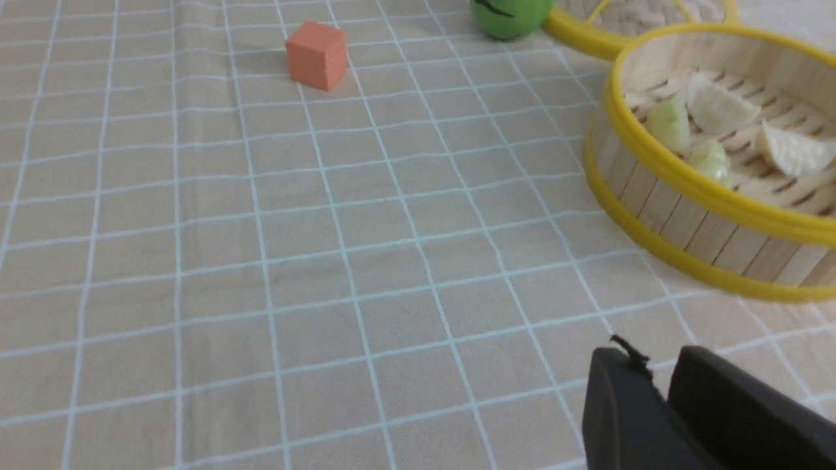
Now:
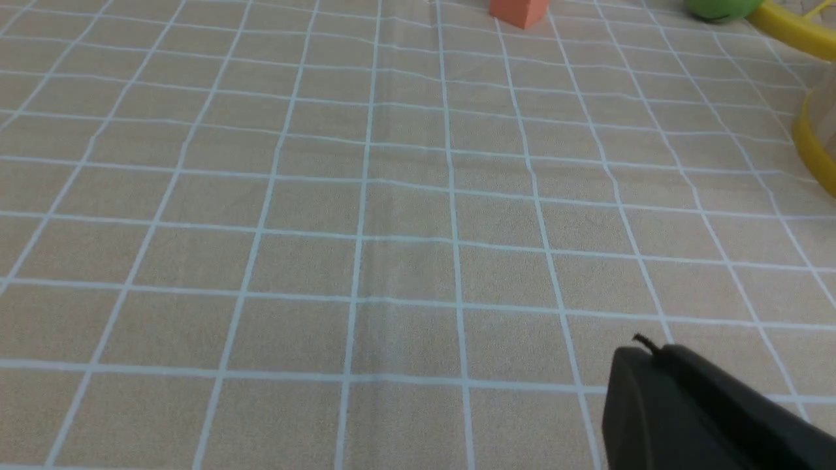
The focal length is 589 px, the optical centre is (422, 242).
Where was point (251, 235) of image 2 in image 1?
[63, 418]
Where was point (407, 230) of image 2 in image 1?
[229, 372]
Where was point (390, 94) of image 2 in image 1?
[197, 207]
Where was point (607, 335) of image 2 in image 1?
[427, 437]
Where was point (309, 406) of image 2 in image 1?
out of view
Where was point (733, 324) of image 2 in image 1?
[535, 392]
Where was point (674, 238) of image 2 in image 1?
[481, 311]
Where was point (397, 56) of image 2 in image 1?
[201, 155]
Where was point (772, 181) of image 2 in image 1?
[565, 222]
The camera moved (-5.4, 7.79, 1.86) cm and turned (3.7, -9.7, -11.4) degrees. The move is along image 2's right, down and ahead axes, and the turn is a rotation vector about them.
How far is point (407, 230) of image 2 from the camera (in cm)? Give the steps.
Match in image 1: (229, 372)
Lens distortion: small
Corrected for the turn = (229, 372) rotated by (-3.7, 9.7, 11.4) degrees = (307, 376)
Shift in y = 376 - 230 = 146 px
Pixels from centre = 376 - 242 = 134 px
Depth = (focal length * move down - pixels from centre * move ahead) / shift = (589 * 7.79 - 134 * 1.86) / 146 = (4588.31 - 249.24) / 146 = 4339.07 / 146 = 29.7 cm
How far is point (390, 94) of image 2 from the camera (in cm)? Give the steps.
Match in image 1: (197, 207)
Lens distortion: small
Corrected for the turn = (197, 207) rotated by (-3.7, 9.7, 11.4) degrees = (312, 214)
Shift in y = 214 - 94 = 120 px
Pixels from centre = 214 - 242 = -28 px
Depth = (focal length * move down - pixels from centre * move ahead) / shift = (589 * 7.79 - (-28) * 1.86) / 120 = (4588.31 - (-52.08)) / 120 = 4640.39 / 120 = 38.7 cm
